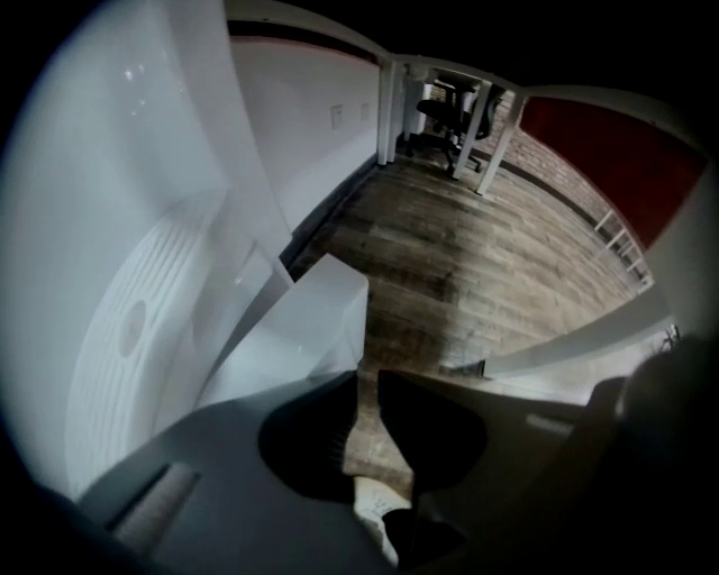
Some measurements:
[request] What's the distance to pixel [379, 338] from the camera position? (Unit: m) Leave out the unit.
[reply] 0.474
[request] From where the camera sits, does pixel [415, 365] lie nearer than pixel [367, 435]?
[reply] Nope.
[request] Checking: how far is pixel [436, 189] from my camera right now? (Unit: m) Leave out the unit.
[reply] 0.901
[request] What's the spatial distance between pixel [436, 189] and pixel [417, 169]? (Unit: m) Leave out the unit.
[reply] 0.291
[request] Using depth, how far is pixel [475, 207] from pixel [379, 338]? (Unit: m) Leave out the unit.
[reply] 0.958
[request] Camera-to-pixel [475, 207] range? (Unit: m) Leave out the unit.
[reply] 0.838
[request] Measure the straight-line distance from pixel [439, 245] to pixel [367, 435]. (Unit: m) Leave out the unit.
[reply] 0.707
